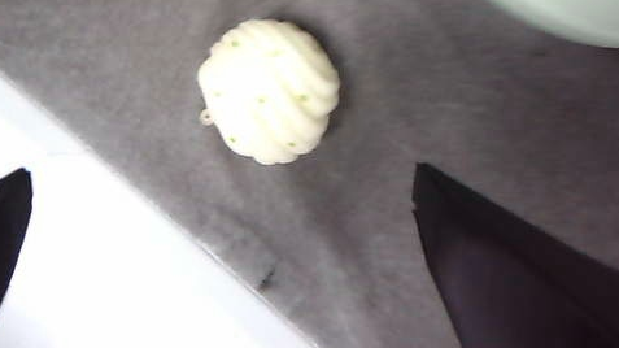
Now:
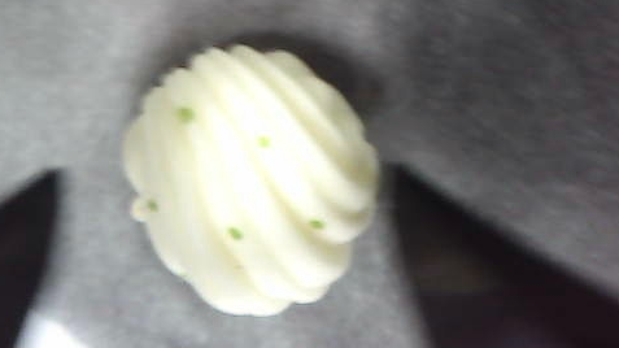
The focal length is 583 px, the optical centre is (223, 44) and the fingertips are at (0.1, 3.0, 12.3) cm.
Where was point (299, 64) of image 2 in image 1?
[295, 27]
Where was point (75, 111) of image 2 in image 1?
[168, 66]
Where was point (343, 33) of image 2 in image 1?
[320, 18]
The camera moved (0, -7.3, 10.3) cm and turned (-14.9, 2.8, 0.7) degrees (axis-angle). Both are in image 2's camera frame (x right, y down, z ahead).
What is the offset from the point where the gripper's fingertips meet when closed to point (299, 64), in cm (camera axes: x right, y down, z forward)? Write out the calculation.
In image 1: (295, 27)
Lens distortion: small
Corrected for the turn = (295, 27) rotated by (14.9, -2.8, -0.7) degrees = (267, -130)
Parallax in y = -130 - 64 = -194 px
Pixels from centre = -130 - 44 = -174 px
Depth = (focal length · move down - pixels from centre · move ahead) / parallax = (583 · (-7.3) - (-174) · 10.3) / (-194) = (-4255.9 - (-1792.2)) / (-194) = -2463.7 / (-194) = 12.7 cm
Right of the camera = (x - centre x) · depth / focal length = (299 - 223) · 12.7 / 583 = 1.7 cm
Down from the camera = (y - centre y) · depth / focal length = (64 - 44) · 12.7 / 583 = 0.4 cm
Offset = (right, down, depth) - fingertips = (1.7, 0.4, 12.7) - (0.1, 3.0, 12.3) = (1.6, -2.6, 0.4) cm
Between the fingers? no
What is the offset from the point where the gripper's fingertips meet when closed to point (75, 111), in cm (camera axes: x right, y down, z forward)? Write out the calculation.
In image 1: (168, 66)
Lens distortion: small
Corrected for the turn = (168, 66) rotated by (14.9, -2.8, -0.7) degrees = (137, -87)
Parallax in y = -87 - 111 = -198 px
Pixels from centre = -87 - 44 = -131 px
Depth = (focal length · move down - pixels from centre · move ahead) / parallax = (583 · (-7.3) - (-131) · 10.3) / (-198) = (-4255.9 - (-1349.3)) / (-198) = -2906.6 / (-198) = 14.7 cm
Right of the camera = (x - centre x) · depth / focal length = (75 - 223) · 14.7 / 583 = -3.7 cm
Down from the camera = (y - centre y) · depth / focal length = (111 - 44) · 14.7 / 583 = 1.7 cm
Offset = (right, down, depth) - fingertips = (-3.7, 1.7, 14.7) - (0.1, 3.0, 12.3) = (-3.8, -1.3, 2.4) cm
Between the fingers? no
